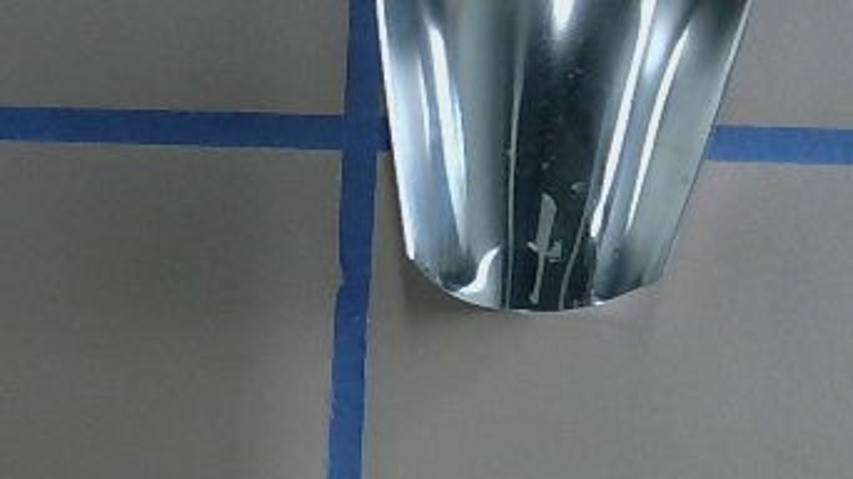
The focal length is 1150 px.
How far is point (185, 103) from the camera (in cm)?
33.7
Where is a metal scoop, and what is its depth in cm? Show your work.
Pixel: (572, 16)
Edges: (377, 26), (744, 26)
Span in pixels = 744 - 377 = 367 px
True span ≈ 9.3 cm
Distance = focal length × true span / span in pixels = 1150 × 9.3 / 367 = 29.1 cm
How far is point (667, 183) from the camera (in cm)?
30.5
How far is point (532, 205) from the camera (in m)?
0.312
